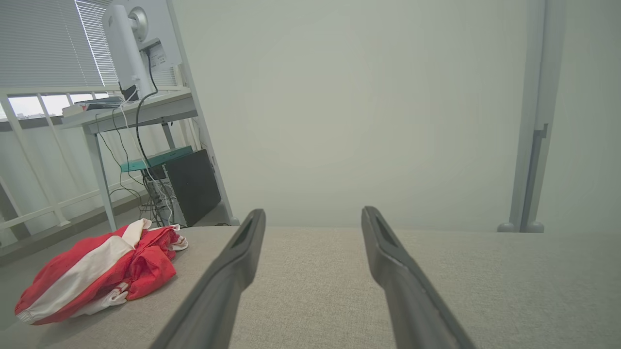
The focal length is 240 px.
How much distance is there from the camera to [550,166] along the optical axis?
0.553 metres

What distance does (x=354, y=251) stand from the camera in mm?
398

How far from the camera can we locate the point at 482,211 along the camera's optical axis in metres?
0.643

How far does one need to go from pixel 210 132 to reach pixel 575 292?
3.168ft

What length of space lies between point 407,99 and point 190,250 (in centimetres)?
63.1

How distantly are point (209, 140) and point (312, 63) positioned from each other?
1.500ft

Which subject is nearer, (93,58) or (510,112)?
(510,112)

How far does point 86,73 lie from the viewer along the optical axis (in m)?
1.777

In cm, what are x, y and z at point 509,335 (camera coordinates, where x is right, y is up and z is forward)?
(19.2, -13.6, 22.2)

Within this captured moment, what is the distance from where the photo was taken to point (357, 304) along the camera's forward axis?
28.9cm

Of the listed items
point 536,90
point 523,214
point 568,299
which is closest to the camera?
point 568,299

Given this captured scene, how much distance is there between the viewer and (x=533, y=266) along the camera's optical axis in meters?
0.305

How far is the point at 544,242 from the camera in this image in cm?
35.3

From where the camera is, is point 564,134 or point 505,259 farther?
point 564,134

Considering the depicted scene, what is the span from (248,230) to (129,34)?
1220 millimetres

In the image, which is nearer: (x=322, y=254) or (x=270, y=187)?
(x=322, y=254)

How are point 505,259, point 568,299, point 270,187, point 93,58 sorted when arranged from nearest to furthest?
point 568,299 < point 505,259 < point 270,187 < point 93,58

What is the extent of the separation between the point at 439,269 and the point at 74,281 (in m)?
0.504

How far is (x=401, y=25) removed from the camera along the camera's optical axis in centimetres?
55.9

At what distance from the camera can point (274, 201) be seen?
877 millimetres

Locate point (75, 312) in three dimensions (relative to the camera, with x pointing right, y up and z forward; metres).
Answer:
(-0.337, -0.169, 0.327)

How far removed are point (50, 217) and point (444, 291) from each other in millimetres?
2435

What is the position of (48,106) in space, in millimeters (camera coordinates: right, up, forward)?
(-1845, 623, 1588)
